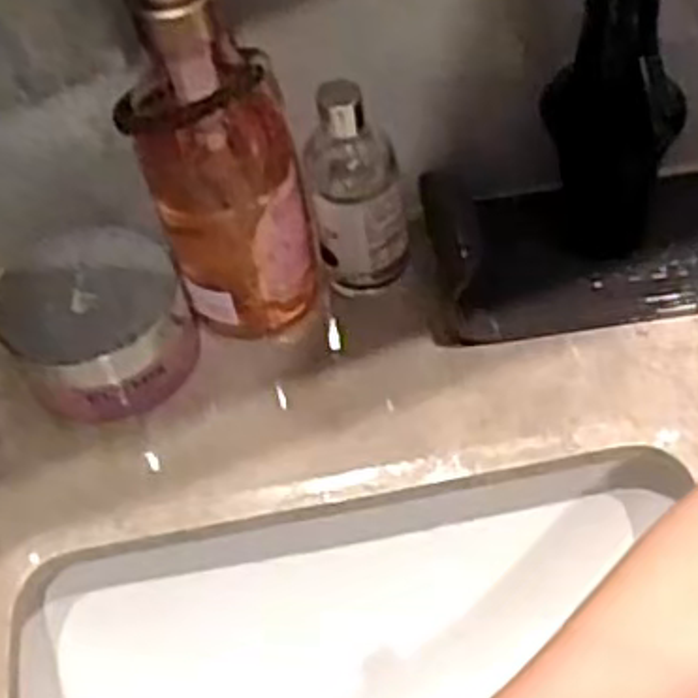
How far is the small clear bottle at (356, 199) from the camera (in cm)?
53.2
